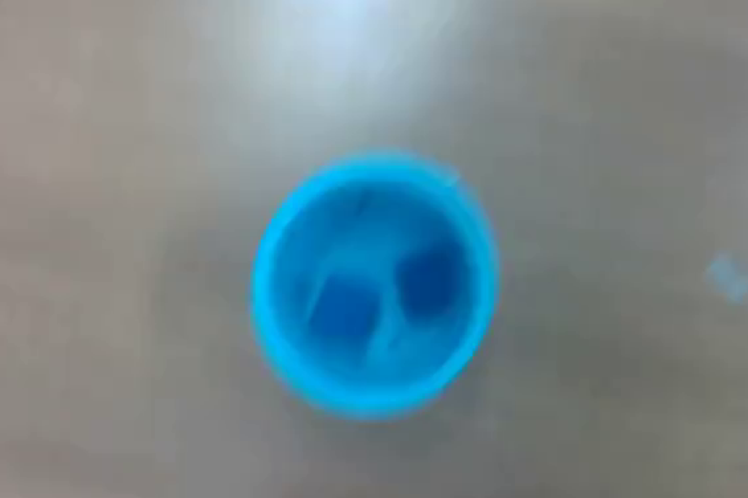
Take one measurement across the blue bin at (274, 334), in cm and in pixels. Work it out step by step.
Physical size ≈ 10.2 cm
Edges: (252, 286), (497, 286)
Size in the image = 497 − 252 = 245 px
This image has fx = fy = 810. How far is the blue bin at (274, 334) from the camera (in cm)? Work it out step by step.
Depth = focal length × physical size ÷ size in the image = 810 × 10.2 ÷ 245 = 33.7 cm
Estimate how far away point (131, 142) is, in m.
0.394
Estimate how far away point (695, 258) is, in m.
0.401
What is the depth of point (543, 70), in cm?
38.8
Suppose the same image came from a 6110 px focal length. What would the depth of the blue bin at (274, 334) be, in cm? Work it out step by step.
Depth = focal length × physical size ÷ size in the image = 6110 × 10.2 ÷ 245 = 254.4 cm
